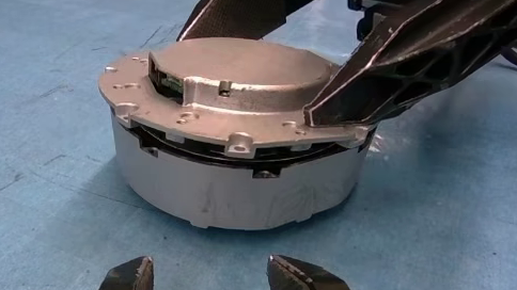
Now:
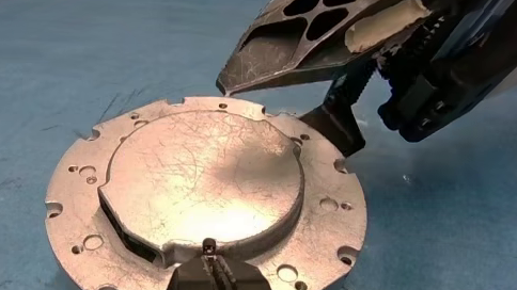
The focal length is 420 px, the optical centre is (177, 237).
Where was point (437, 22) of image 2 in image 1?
out of view
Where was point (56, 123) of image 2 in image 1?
[104, 46]
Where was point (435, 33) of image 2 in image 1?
out of view
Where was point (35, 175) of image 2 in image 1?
[85, 83]
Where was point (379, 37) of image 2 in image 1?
out of view
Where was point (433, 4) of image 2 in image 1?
out of view
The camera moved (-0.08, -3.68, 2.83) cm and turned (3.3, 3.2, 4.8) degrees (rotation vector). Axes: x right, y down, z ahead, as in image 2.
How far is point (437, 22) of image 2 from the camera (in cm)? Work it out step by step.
In image 1: out of view, so can't triangulate
Depth by eye ≈ 12.8 cm
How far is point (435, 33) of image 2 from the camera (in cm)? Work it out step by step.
In image 1: out of view, so can't triangulate
Depth by eye ≈ 13.1 cm
